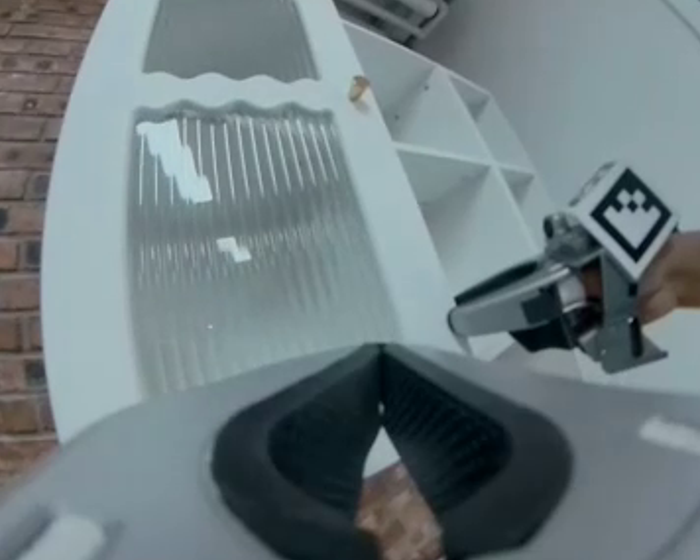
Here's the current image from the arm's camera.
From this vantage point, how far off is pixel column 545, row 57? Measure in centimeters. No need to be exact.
I'd say 80 cm.

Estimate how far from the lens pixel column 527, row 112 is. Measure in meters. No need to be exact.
Maybe 0.93 m.

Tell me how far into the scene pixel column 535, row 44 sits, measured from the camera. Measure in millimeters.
Depth: 806 mm.

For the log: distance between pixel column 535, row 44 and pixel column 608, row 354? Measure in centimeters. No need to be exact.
Roughly 127 cm.

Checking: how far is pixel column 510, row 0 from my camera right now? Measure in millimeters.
I'd estimate 806 mm.

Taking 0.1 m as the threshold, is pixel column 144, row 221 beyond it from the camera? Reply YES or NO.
YES

